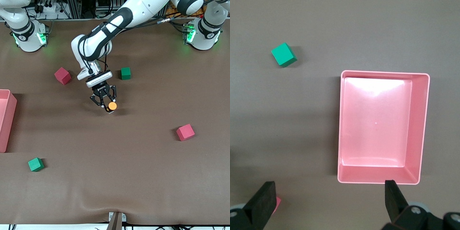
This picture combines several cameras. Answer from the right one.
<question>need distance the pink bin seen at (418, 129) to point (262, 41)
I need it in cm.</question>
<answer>Best guess: 55.2 cm.</answer>
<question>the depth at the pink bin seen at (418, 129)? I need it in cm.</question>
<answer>About 55.2 cm from the camera.</answer>
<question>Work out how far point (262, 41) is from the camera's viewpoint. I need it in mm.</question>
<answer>I'd estimate 574 mm.</answer>
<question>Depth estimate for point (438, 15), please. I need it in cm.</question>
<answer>Depth: 57.2 cm.</answer>
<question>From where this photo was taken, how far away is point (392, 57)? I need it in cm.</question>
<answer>That's 58.8 cm.</answer>
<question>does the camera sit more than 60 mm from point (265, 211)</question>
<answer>yes</answer>
